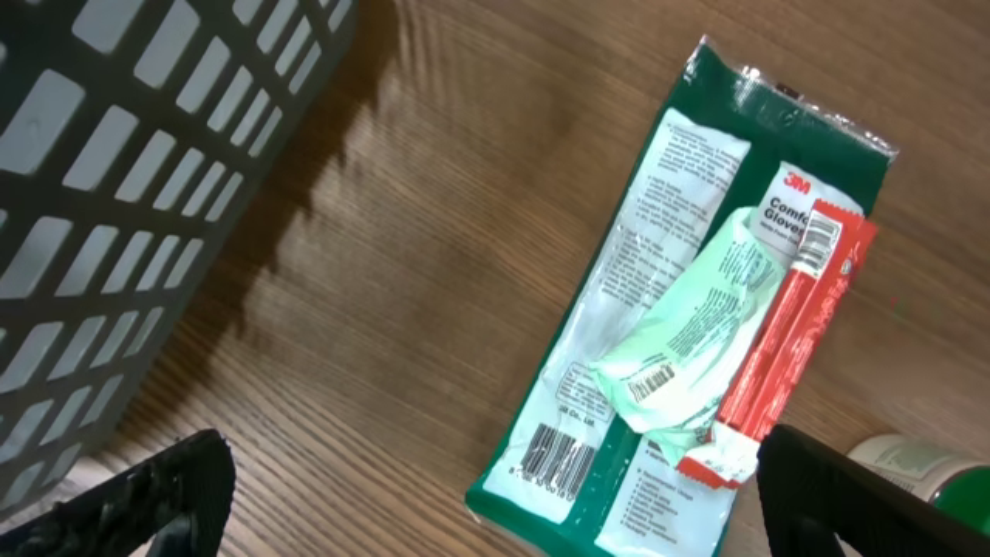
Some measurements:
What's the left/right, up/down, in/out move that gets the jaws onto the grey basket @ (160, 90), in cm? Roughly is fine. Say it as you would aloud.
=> Left by eleven centimetres / up by six centimetres / forward by eleven centimetres.
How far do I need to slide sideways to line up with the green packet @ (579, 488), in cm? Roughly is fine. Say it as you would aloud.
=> Right by four centimetres.
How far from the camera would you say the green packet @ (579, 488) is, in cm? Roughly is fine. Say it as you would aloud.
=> Twenty-seven centimetres.
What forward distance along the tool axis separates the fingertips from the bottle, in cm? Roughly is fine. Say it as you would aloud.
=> Ten centimetres.
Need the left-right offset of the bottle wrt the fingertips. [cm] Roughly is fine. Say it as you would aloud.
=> Right by twenty-one centimetres.
